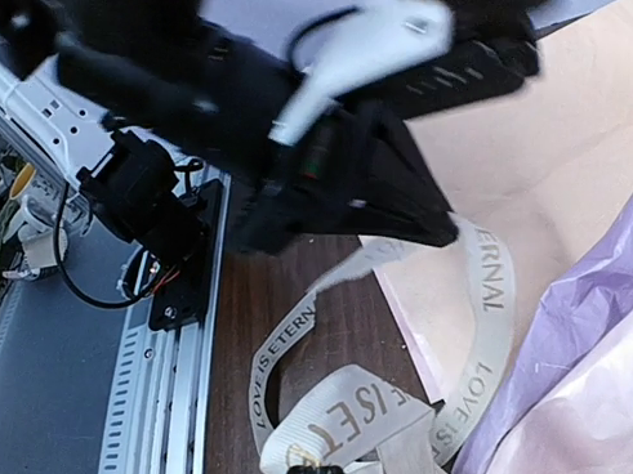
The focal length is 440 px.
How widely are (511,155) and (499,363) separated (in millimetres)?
181

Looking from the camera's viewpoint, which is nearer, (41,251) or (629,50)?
(629,50)

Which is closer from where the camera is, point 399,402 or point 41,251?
point 399,402

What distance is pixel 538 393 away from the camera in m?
0.163

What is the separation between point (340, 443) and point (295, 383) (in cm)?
21.9

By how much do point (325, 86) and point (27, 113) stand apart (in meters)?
0.294

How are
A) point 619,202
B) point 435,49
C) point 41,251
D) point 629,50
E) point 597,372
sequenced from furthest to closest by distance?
point 41,251 > point 629,50 > point 619,202 > point 597,372 > point 435,49

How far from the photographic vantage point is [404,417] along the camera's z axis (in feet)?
0.423

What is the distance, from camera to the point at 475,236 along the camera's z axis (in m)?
0.228

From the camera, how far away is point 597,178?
28.6 centimetres

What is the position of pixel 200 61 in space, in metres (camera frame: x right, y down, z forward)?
(-0.043, -0.065, 0.149)

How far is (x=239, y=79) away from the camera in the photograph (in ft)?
0.521

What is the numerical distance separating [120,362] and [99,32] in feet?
1.235

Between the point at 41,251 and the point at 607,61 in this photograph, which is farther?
the point at 41,251

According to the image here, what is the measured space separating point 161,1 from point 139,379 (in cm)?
36.3

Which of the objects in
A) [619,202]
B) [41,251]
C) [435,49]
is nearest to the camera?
[435,49]

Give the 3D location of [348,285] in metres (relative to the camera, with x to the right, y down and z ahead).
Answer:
(0.026, 0.038, 0.346)

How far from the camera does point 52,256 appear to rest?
0.606m

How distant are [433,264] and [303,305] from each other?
0.111m

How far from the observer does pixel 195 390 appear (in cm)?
34.7

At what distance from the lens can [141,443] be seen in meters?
0.333

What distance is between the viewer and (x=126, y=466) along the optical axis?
1.058ft

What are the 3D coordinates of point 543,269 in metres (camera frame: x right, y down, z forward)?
(0.154, 0.021, 0.270)
